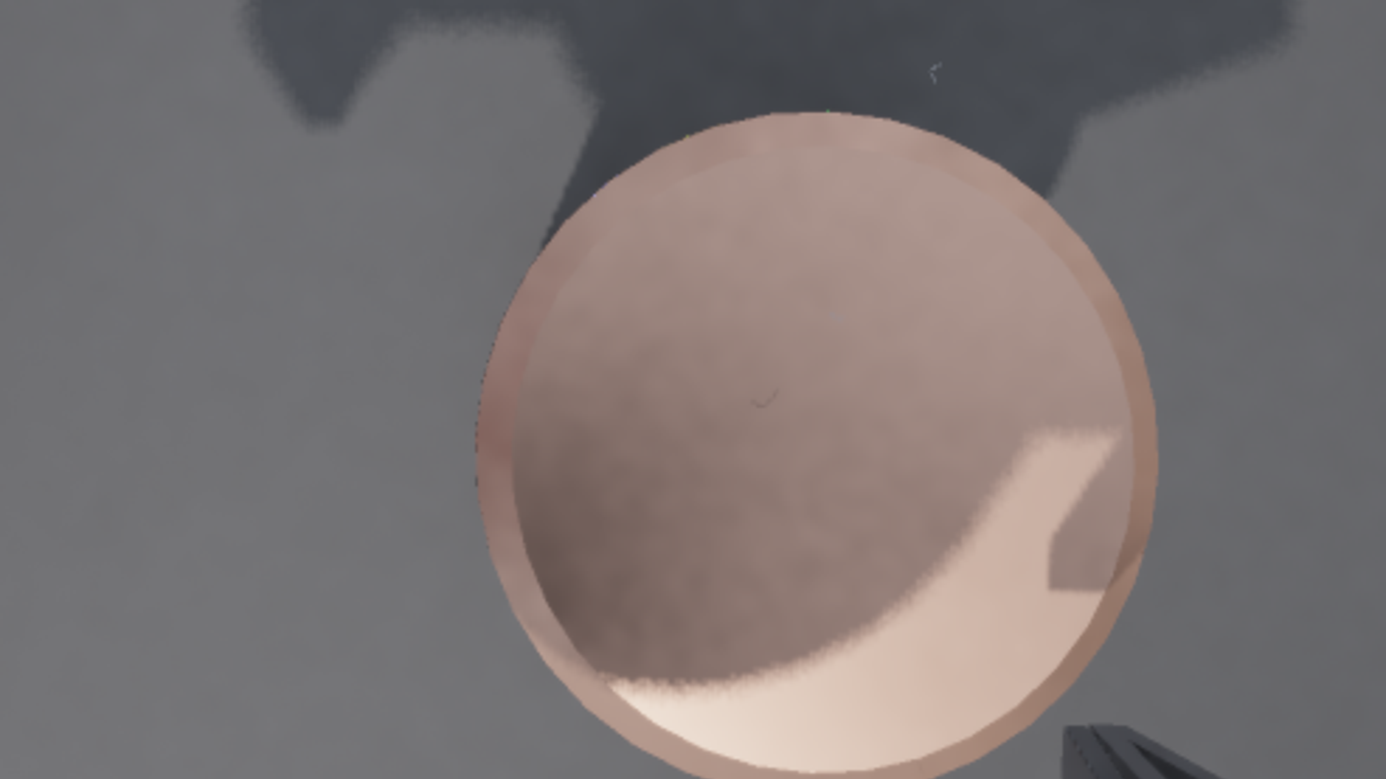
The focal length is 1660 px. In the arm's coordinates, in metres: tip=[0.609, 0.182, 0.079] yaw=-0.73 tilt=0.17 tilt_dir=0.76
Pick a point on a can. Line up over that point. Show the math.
Can: pixel (816, 454)
Spot straight below the gripper: (508, 507)
Offset right in the picture ≈ 0.035 m
Offset up in the picture ≈ 0.024 m
Picture right, in the arm's axes = (cos(yaw), sin(yaw)) = (cos(-0.73), sin(-0.73)) = (0.745, -0.667)
Picture up, in the arm's axes = (-sin(yaw), cos(yaw)) = (0.667, 0.745)
Move = offset right * picture right + offset up * picture up = 0.035 * (0.745, -0.667) + 0.024 * (0.667, 0.745) = (0.042, -0.005) m
Goal = tip + move = (0.609, 0.182) + (0.042, -0.005) = (0.651, 0.177) m
Length of the move = sqrt(0.042^2 + (-0.005)^2) = 0.042 m
Lined up before moving (within 0.02 m)? 0.042 >= 0.02, so no
